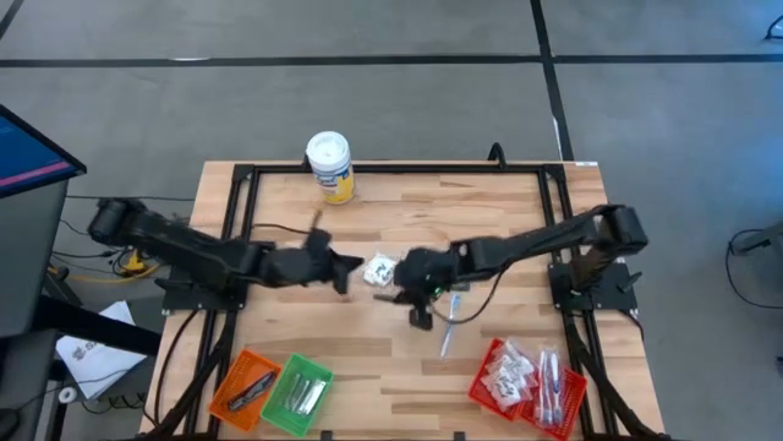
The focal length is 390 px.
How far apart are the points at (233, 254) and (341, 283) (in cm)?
21.2
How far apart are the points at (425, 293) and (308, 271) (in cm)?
24.3
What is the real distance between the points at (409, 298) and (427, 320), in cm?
6.6
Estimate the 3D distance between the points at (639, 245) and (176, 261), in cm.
88.8
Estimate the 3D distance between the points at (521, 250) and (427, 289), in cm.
21.2
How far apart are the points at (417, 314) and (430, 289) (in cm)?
5.7
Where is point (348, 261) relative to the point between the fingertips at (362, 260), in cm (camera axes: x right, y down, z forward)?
-2.9, -0.2, -4.1
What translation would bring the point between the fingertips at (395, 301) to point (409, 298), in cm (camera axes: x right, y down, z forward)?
2.8, -2.2, -6.7
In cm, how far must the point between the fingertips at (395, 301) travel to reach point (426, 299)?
9.1
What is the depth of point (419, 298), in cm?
82.0
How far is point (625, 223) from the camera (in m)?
0.668
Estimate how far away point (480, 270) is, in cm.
71.1
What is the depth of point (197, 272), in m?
0.867
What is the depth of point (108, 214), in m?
0.695
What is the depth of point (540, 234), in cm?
68.4
